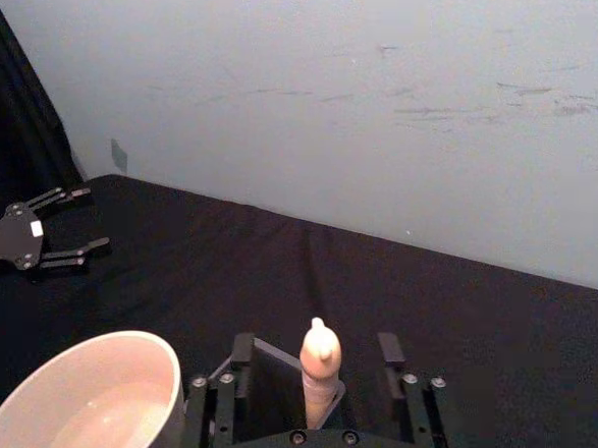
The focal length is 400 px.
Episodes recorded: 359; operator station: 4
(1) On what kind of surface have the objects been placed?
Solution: The objects are on a surface covered with black cloth.
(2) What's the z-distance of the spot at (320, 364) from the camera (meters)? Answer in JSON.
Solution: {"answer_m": 0.160}
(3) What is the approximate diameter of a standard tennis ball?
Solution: A standard tennis ball is approximately 6.7 centimetres in diameter.
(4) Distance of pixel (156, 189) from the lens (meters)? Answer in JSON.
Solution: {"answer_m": 0.744}
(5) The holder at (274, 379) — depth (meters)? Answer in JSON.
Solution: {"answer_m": 0.223}
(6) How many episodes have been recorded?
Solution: 359 episodes
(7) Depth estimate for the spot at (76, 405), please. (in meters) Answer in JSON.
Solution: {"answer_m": 0.315}
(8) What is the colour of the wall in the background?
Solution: Light grey
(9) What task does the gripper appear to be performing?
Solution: Reaching to grasp an upright object
